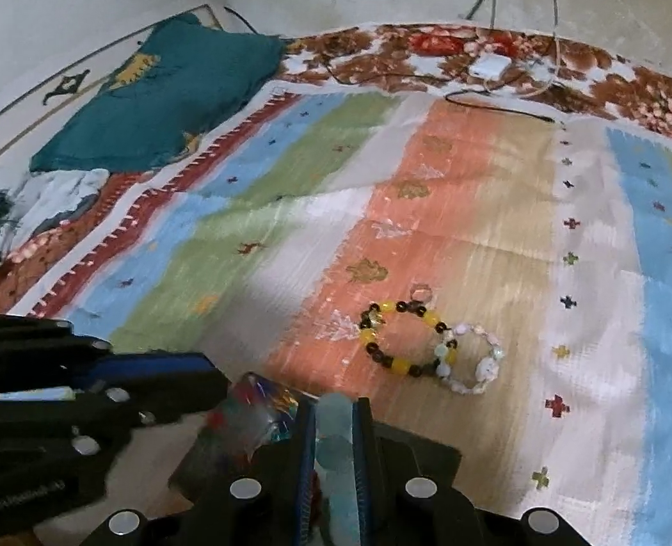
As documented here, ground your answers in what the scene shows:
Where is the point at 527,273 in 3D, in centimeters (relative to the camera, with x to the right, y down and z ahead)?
(18.1, -0.3, 34.4)

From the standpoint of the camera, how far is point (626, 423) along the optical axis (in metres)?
0.219

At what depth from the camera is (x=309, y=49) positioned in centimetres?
95.0

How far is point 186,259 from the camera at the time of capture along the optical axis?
434 millimetres

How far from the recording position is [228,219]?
47.0 centimetres

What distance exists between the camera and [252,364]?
1.029 ft

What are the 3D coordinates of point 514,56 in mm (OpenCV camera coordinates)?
(419, -535, 773)

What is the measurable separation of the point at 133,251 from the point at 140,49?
2.442 feet

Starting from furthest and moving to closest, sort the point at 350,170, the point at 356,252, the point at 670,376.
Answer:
1. the point at 350,170
2. the point at 356,252
3. the point at 670,376

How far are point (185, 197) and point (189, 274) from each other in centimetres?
17.9

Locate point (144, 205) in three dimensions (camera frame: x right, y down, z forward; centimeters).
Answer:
(-28.9, -10.8, 54.2)

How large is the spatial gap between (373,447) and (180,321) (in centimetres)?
31.8

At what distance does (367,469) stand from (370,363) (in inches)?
8.84

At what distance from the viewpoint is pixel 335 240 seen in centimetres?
41.8

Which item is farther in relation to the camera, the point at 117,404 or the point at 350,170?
the point at 350,170

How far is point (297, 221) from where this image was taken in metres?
0.451

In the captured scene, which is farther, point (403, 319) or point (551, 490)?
point (403, 319)

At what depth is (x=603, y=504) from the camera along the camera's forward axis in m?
0.181

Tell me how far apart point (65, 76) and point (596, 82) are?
3.983 ft

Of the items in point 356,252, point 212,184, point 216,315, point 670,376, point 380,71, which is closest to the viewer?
point 670,376

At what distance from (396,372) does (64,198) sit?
26.44 inches

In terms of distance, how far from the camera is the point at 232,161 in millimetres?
611

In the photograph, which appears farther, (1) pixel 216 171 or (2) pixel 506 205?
(1) pixel 216 171
